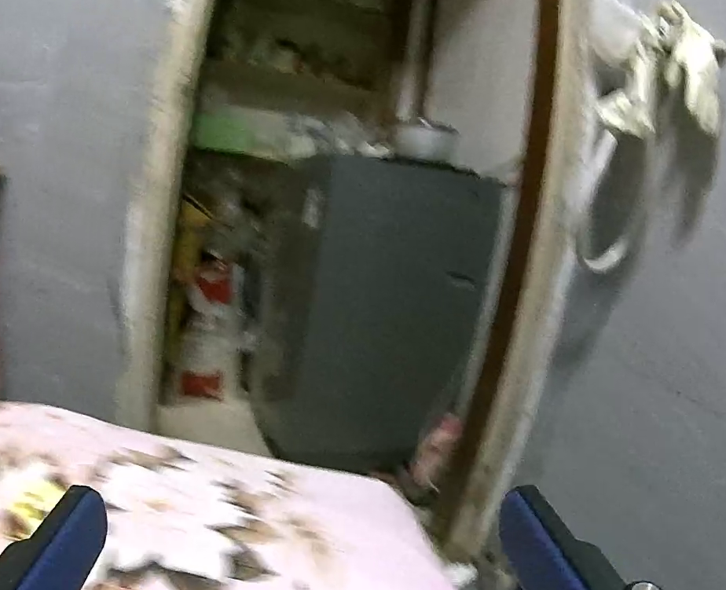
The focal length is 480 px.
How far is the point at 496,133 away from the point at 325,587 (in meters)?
1.34

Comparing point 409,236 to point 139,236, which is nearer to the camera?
point 139,236

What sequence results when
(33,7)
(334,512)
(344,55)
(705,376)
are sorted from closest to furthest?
(334,512) → (33,7) → (705,376) → (344,55)

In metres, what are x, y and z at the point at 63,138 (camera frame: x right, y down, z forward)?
(-0.405, -0.233, 0.554)

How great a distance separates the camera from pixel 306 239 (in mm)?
1176

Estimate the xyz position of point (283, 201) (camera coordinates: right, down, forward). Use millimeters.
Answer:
(-230, -280, 1400)

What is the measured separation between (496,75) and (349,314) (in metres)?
0.89

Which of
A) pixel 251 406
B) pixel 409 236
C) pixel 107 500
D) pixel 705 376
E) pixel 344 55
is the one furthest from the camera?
pixel 344 55

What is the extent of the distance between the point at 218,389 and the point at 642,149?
1.45 meters

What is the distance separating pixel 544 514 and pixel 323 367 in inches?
42.60

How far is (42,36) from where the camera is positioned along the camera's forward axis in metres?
0.51

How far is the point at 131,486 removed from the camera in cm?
26.6

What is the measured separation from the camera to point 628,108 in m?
0.68

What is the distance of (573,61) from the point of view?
32.14 inches

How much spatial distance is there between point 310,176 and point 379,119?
96.4 centimetres

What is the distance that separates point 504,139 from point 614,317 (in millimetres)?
663

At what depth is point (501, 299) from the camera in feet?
3.22

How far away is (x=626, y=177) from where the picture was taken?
2.647 ft

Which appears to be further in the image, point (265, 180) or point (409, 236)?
point (265, 180)

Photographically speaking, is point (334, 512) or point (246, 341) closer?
point (334, 512)

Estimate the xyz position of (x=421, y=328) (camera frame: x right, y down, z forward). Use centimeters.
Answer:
(15.0, 8.4, 122.3)

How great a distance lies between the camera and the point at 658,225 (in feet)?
2.50

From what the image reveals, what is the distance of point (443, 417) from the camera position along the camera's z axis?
4.229 feet
